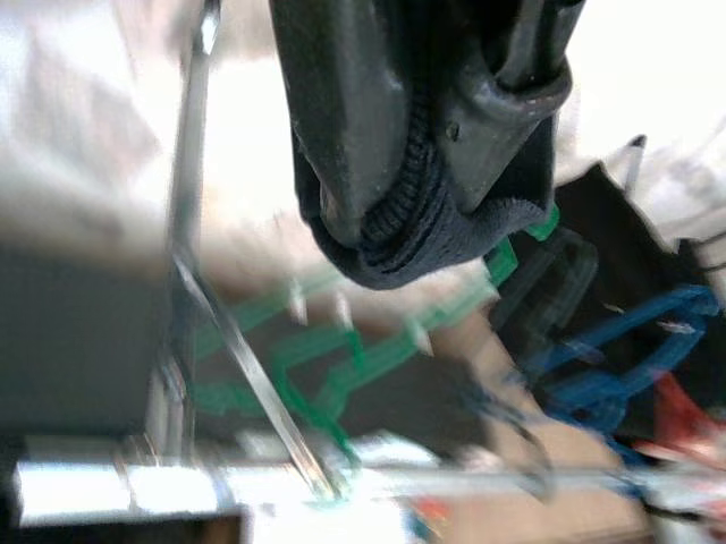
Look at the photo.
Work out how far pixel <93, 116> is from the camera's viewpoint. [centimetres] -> 90.8
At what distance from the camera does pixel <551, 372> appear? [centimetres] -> 88.0
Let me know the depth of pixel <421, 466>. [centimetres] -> 36.9
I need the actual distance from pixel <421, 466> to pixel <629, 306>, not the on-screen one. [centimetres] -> 71.5
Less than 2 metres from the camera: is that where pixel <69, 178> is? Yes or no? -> yes
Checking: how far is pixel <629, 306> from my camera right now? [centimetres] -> 89.2
